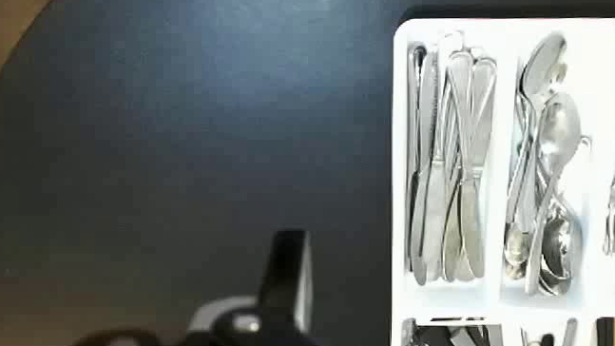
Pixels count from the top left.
3D dist the point at column 17, row 97 to the point at column 388, row 120	0.33 metres
range to the cutlery tray @ column 598, row 75	0.59 metres
the point at column 17, row 97 depth value	0.66 metres
the point at column 491, row 318 distance to camera	0.66 metres
estimated depth of the point at column 331, row 257	0.69 metres
depth to the point at column 388, row 120	0.63 metres
